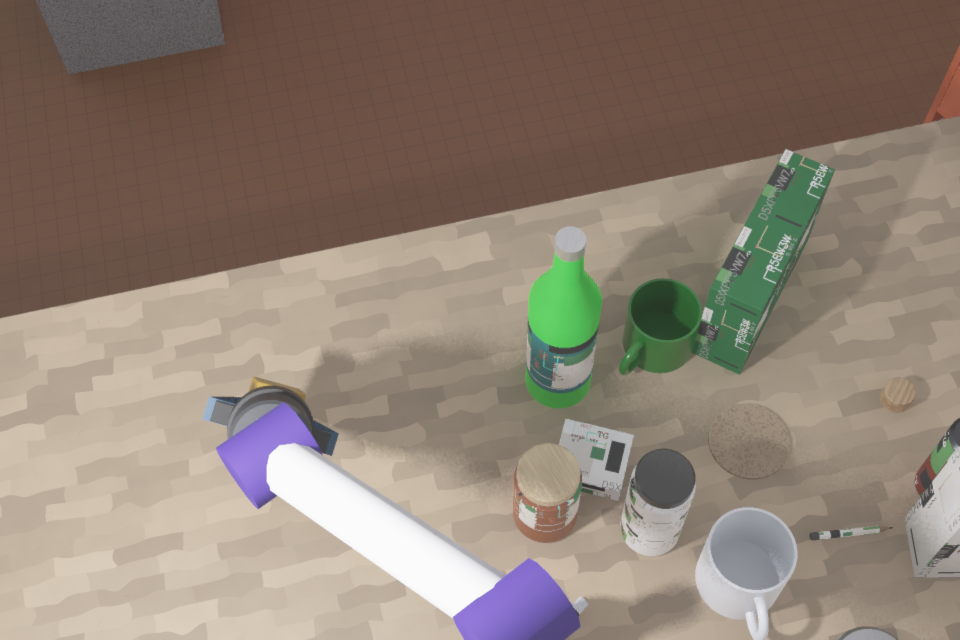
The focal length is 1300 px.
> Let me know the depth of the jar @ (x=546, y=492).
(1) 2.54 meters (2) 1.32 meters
2
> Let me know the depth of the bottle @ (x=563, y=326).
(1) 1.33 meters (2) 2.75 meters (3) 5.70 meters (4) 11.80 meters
1
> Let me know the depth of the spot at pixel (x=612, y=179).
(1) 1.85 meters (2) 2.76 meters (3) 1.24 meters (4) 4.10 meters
2
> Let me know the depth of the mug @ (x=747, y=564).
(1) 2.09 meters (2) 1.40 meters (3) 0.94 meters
2
